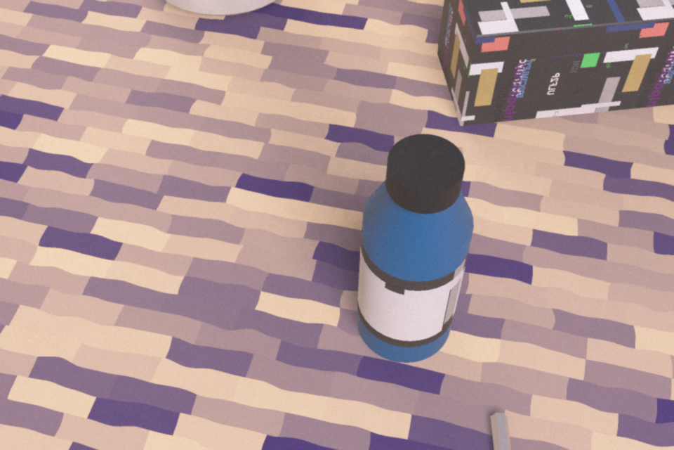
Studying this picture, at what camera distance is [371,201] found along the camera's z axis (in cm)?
35.9

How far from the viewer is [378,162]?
49.1 cm

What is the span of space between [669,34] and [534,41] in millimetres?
77

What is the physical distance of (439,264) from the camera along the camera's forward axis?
35.1 centimetres

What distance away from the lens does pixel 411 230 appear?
13.47 inches

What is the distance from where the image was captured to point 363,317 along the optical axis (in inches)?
15.99

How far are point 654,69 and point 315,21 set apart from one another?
0.691ft

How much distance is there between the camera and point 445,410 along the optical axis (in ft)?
1.312

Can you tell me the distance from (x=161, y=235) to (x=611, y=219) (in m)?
0.240

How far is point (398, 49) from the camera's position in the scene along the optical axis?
0.548 meters

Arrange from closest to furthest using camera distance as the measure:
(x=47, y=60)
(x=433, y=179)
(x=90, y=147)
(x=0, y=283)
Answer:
(x=433, y=179)
(x=0, y=283)
(x=90, y=147)
(x=47, y=60)

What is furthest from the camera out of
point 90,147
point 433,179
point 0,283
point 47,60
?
point 47,60

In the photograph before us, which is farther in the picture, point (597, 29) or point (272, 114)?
point (272, 114)

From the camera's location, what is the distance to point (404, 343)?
15.74 inches

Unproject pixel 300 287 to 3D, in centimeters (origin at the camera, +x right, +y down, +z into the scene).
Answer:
(-1.8, 3.2, 43.9)

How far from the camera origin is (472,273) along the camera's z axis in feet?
1.463

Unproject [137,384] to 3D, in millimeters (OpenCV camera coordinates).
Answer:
(-93, 74, 406)

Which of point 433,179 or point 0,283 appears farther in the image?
point 0,283

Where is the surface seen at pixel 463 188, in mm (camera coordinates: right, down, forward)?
(69, -20, 480)

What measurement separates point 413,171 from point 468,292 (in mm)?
126

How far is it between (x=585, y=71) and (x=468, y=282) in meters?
0.142

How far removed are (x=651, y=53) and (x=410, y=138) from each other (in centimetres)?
21.2
